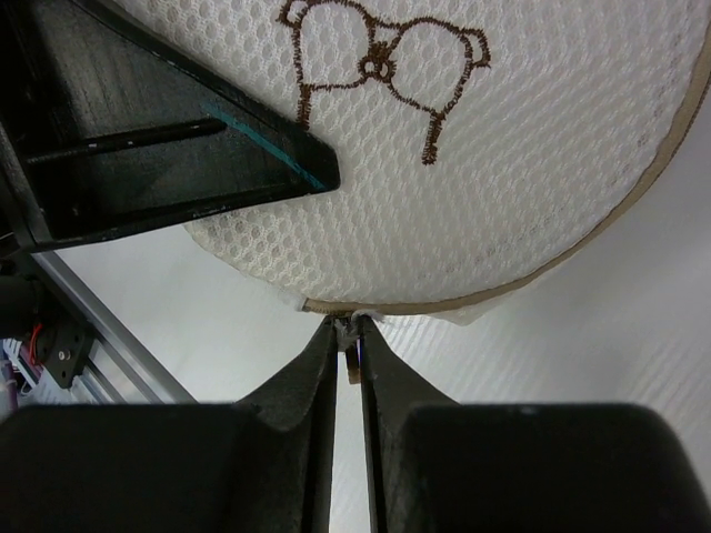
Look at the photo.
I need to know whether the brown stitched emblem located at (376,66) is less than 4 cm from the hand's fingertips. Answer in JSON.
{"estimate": false}
